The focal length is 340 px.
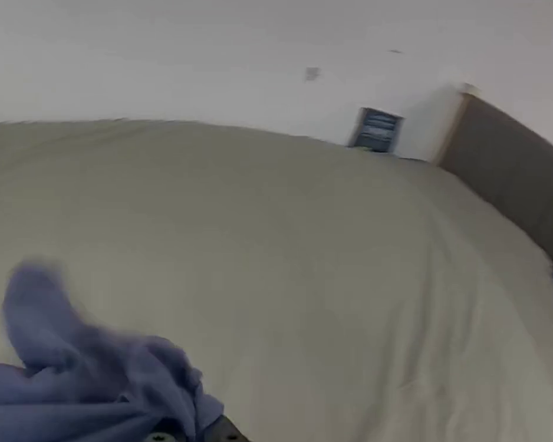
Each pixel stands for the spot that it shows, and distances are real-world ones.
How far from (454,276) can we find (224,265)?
45.1 centimetres

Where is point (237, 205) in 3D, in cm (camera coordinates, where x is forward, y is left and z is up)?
(57.5, 6.6, 2.6)

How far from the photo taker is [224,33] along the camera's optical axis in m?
0.842

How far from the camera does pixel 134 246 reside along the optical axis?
0.415m

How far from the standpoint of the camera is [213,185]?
0.617 meters

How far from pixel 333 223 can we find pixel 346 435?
388mm

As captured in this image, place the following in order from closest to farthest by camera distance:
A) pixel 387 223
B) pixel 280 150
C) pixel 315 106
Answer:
pixel 387 223, pixel 280 150, pixel 315 106

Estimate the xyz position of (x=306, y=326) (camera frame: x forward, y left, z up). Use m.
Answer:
(0.390, -0.039, -0.124)

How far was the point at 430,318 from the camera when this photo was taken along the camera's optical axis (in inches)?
18.83

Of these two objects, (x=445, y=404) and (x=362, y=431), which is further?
(x=445, y=404)

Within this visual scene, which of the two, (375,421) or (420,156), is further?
(420,156)

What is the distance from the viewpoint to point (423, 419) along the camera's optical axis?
1.076ft

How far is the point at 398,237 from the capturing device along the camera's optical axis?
650mm

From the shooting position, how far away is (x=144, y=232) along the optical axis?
1.462 ft

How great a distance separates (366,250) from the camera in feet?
1.889

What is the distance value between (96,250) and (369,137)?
40.49 inches

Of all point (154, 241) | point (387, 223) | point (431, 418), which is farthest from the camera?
point (387, 223)

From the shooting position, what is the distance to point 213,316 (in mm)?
359

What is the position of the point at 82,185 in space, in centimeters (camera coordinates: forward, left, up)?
(50.9, 32.7, 7.1)

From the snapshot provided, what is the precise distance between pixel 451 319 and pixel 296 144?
650mm

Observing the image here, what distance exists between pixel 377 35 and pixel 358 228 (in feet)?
2.381

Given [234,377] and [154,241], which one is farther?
[154,241]

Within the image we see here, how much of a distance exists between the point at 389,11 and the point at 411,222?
0.712 metres
